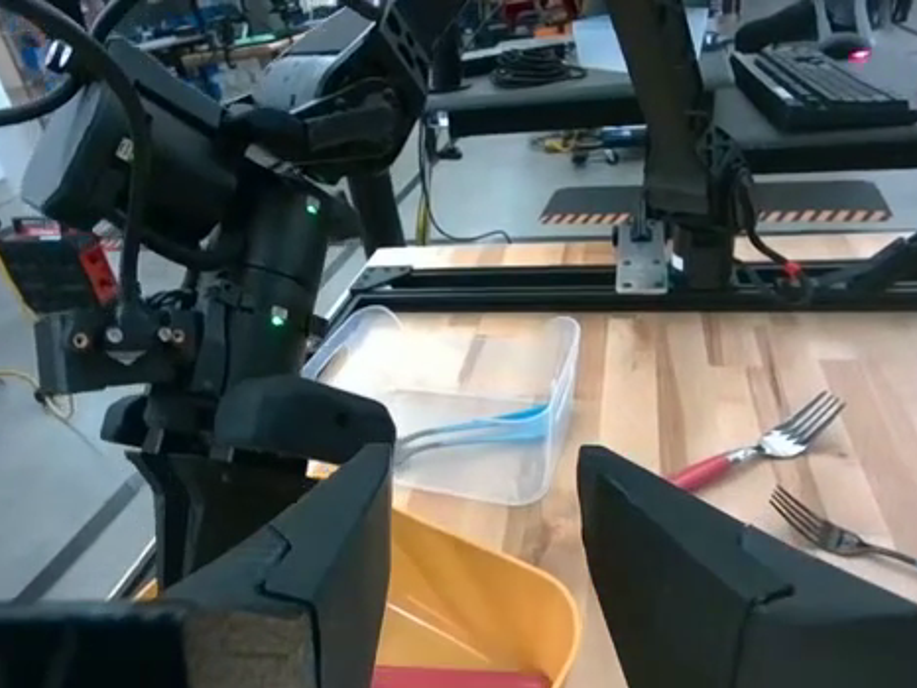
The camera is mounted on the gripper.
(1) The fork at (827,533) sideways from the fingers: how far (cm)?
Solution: 23 centimeters to the right
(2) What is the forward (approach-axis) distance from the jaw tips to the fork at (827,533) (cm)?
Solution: 23 centimeters
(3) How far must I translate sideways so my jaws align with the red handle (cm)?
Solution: 18 centimeters to the right
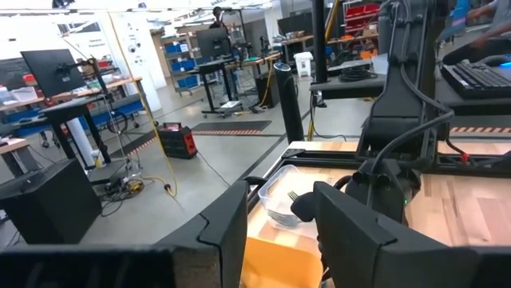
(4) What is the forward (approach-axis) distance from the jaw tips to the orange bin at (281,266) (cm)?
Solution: 22 centimeters
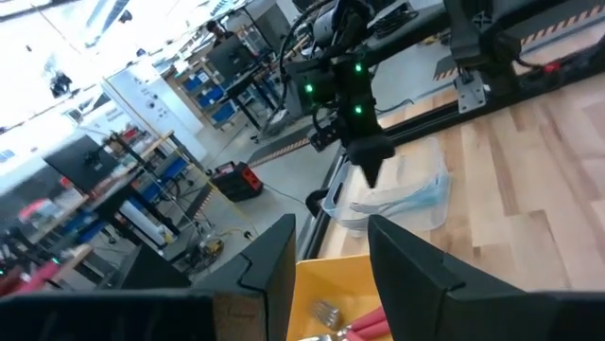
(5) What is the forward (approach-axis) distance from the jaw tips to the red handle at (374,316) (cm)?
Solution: 20 centimeters
